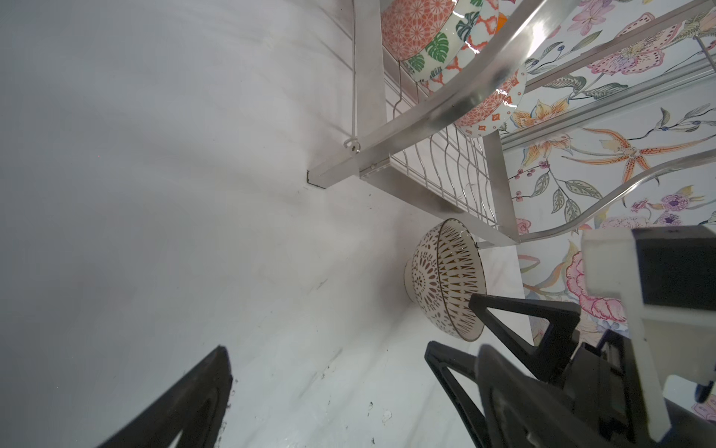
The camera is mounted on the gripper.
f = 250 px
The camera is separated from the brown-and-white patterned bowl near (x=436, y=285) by 22.1 cm.
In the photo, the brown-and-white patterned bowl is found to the right of the gripper.
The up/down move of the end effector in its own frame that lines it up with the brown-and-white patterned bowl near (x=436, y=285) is 6.1 cm down.
